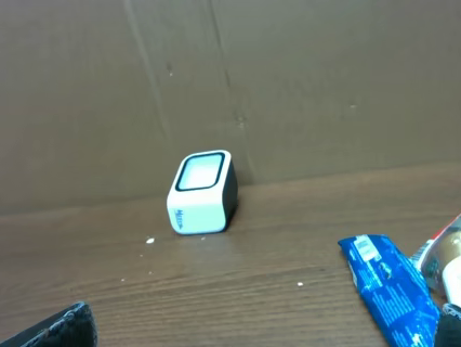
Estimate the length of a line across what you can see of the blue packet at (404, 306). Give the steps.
True span ≈ 4.9 cm
Edges: (376, 321), (429, 293)
Span in the image = √((429 - 376)² + (321 - 293)²) = 60 px
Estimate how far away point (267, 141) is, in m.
0.62
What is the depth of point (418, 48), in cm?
51.2
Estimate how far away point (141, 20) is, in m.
0.57
